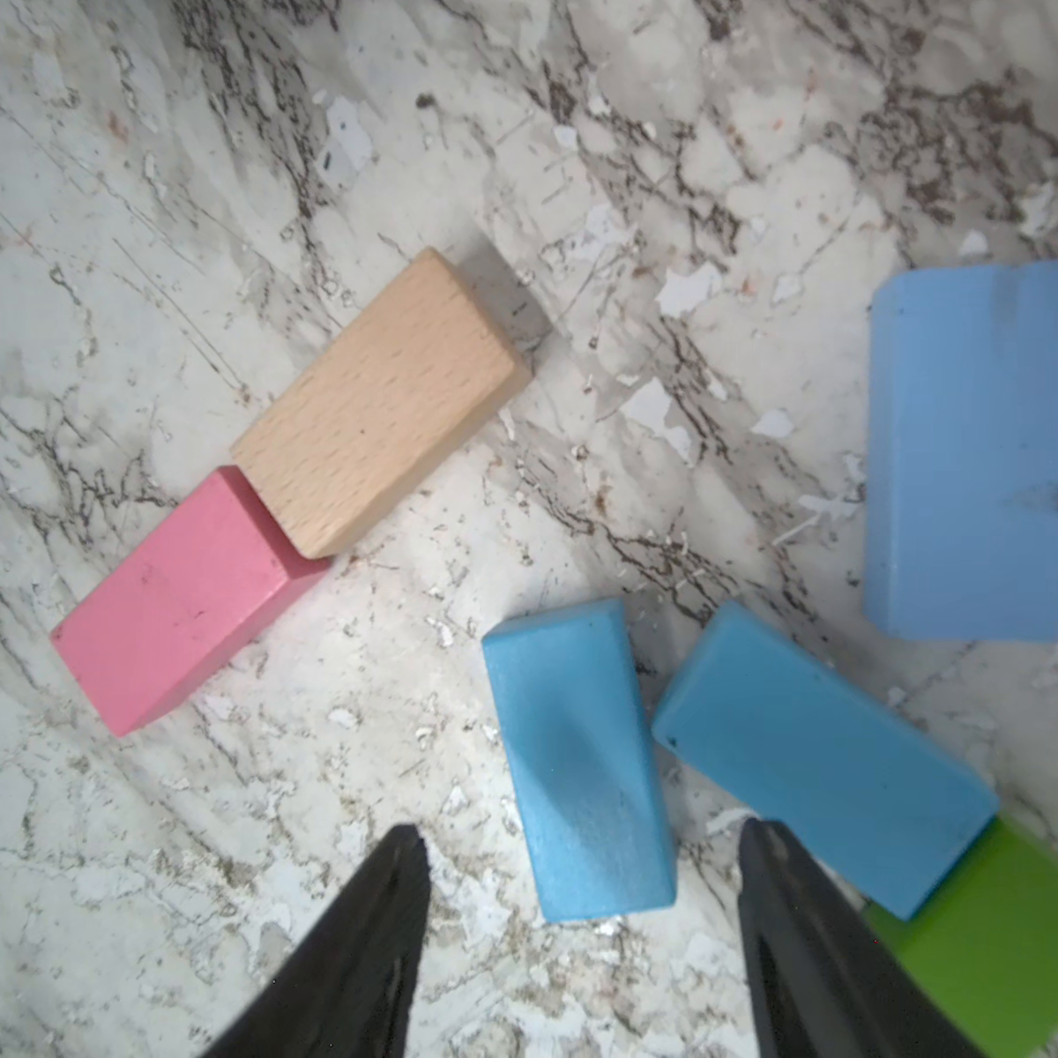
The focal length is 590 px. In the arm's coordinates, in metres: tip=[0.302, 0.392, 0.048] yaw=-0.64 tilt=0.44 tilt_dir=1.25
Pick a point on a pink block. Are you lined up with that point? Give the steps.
Pink block: pixel (210, 578)
Where the gripper would land: (591, 787)
Error right in the picture ≈ -0.085 m
Error up in the picture ≈ 0.037 m
Picture right, in the arm's axes = (cos(yaw), sin(yaw)) = (cos(-0.64), sin(-0.64)) = (0.802, -0.597)
Picture up, in the arm's axes = (-sin(yaw), cos(yaw)) = (0.597, 0.802)
Move = error right * picture right + error up * picture up = -0.085 * (0.802, -0.597) + 0.037 * (0.597, 0.802) = (-0.046, 0.080) m
Goal = tip + move = (0.302, 0.392) + (-0.046, 0.080) = (0.256, 0.472) m
Length of the move = sqrt((-0.046)^2 + 0.080^2) = 0.092 m
Lined up (within 0.02 m)? 0.092 >= 0.02, so no
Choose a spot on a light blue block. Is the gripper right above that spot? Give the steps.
Light blue block: pixel (562, 670)
Where the gripper would land: (591, 787)
Error right in the picture ≈ -0.005 m
Error up in the picture ≈ 0.022 m
Picture right, in the arm's axes = (cos(yaw), sin(yaw)) = (cos(-0.64), sin(-0.64)) = (0.802, -0.597)
Picture up, in the arm's axes = (-sin(yaw), cos(yaw)) = (0.597, 0.802)
Move = error right * picture right + error up * picture up = -0.005 * (0.802, -0.597) + 0.022 * (0.597, 0.802) = (0.009, 0.021) m
Goal = tip + move = (0.302, 0.392) + (0.009, 0.021) = (0.311, 0.413) m
Length of the move = sqrt(0.009^2 + 0.021^2) = 0.023 m
Lined up (within 0.02 m)? 0.023 >= 0.02, so no
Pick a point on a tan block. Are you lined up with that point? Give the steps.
Tan block: pixel (421, 368)
Where the gripper would land: (591, 787)
Error right in the picture ≈ -0.034 m
Error up in the picture ≈ 0.078 m
Picture right, in the arm's axes = (cos(yaw), sin(yaw)) = (cos(-0.64), sin(-0.64)) = (0.802, -0.597)
Picture up, in the arm's axes = (-sin(yaw), cos(yaw)) = (0.597, 0.802)
Move = error right * picture right + error up * picture up = -0.034 * (0.802, -0.597) + 0.078 * (0.597, 0.802) = (0.019, 0.083) m
Goal = tip + move = (0.302, 0.392) + (0.019, 0.083) = (0.321, 0.475) m
Length of the move = sqrt(0.019^2 + 0.083^2) = 0.085 m
Lined up (within 0.02 m)? 0.085 >= 0.02, so no
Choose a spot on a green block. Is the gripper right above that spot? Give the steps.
Green block: pixel (1016, 942)
Where the gripper would land: (591, 787)
Error right in the picture ≈ 0.079 m
Error up in the picture ≈ -0.020 m
Picture right, in the arm's axes = (cos(yaw), sin(yaw)) = (cos(-0.64), sin(-0.64)) = (0.802, -0.597)
Picture up, in the arm's axes = (-sin(yaw), cos(yaw)) = (0.597, 0.802)
Move = error right * picture right + error up * picture up = 0.079 * (0.802, -0.597) + (-0.020) * (0.597, 0.802) = (0.051, -0.063) m
Goal = tip + move = (0.302, 0.392) + (0.051, -0.063) = (0.353, 0.329) m
Length of the move = sqrt(0.051^2 + (-0.063)^2) = 0.081 m
Lined up (within 0.02 m)? 0.081 >= 0.02, so no
